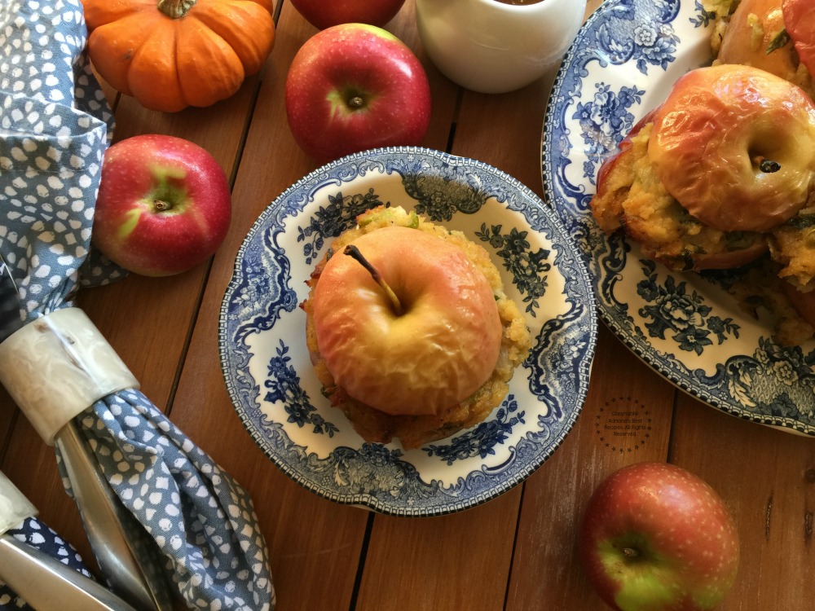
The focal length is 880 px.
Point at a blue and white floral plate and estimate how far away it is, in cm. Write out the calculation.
Position in the image: (294, 382)
Opposite edges: (222, 353), (594, 314)
Size in the image = sqrt((594 - 222)^2 + (353 - 314)^2) = 374 px
Real size: about 17.9 cm
Depth = focal length * real size / size in the image = 880 * 17.9 / 374 = 42.1 cm
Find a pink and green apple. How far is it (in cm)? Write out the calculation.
Position in the image: (355, 92)
Opposite edges: (285, 98), (429, 85)
Size in the image = sqrt((429 - 285)^2 + (98 - 85)^2) = 145 px
Real size: about 7.5 cm
Depth = focal length * real size / size in the image = 880 * 7.5 / 145 = 45.5 cm
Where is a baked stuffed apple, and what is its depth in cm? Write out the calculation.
Position in the image: (411, 328)
Opposite edges: (359, 216), (459, 429)
Size in the image = sqrt((459 - 359)^2 + (429 - 216)^2) = 235 px
Real size: about 10.0 cm
Depth = focal length * real size / size in the image = 880 * 10.0 / 235 = 37.4 cm
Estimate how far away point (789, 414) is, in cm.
43.3
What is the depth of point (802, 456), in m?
0.465
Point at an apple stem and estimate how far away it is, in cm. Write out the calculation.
Position in the image: (375, 276)
Opposite edges: (348, 244), (403, 310)
Size in the image = sqrt((403 - 348)^2 + (310 - 244)^2) = 86 px
Real size: about 3.4 cm
Depth = focal length * real size / size in the image = 880 * 3.4 / 86 = 34.8 cm
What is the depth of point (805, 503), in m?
0.461
